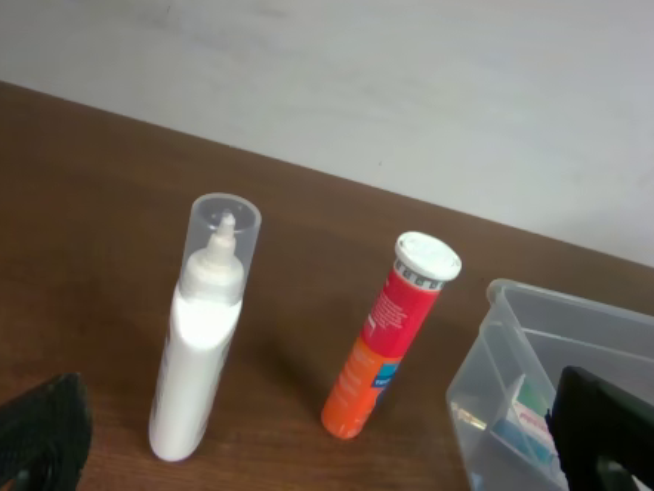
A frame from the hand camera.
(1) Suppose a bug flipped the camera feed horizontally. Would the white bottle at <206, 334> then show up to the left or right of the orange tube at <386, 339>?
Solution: right
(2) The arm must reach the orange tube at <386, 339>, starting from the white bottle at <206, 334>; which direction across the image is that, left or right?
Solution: right
